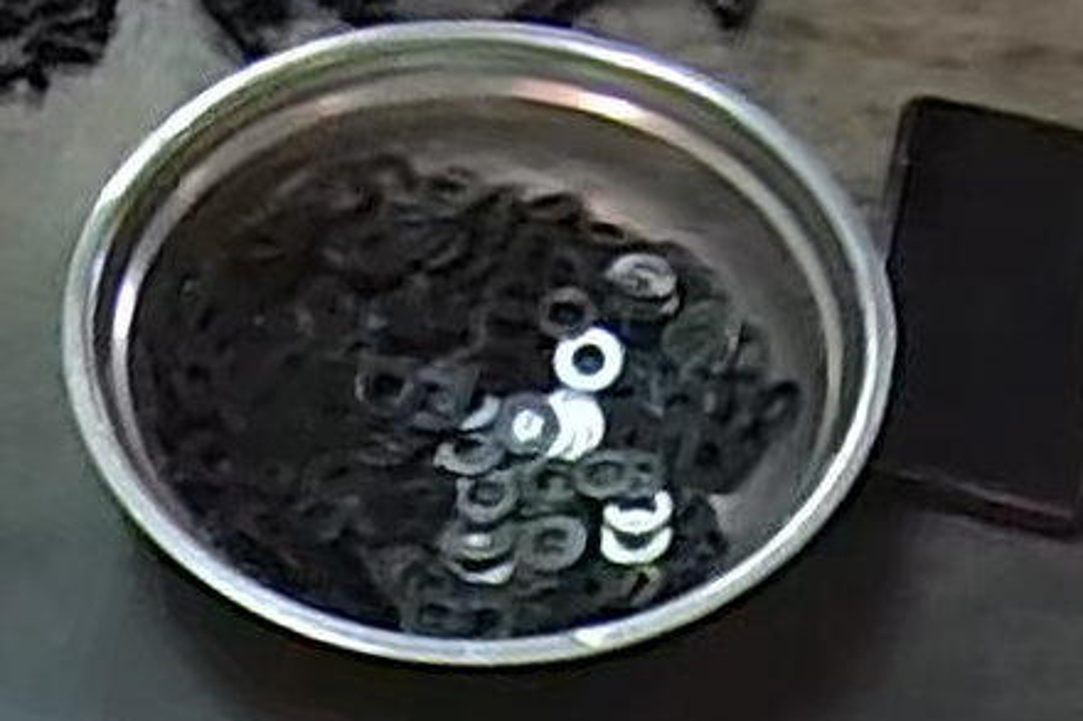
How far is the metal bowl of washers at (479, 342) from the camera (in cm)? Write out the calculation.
Opposite edges: (60, 342), (898, 342)
Physical span ≈ 23.8 cm
Span in the image = 898 - 60 = 838 px
Focal length ≈ 1920 px
Distance = focal length * physical span / span in the image = 1920 * 23.8 / 838 = 54.5 cm
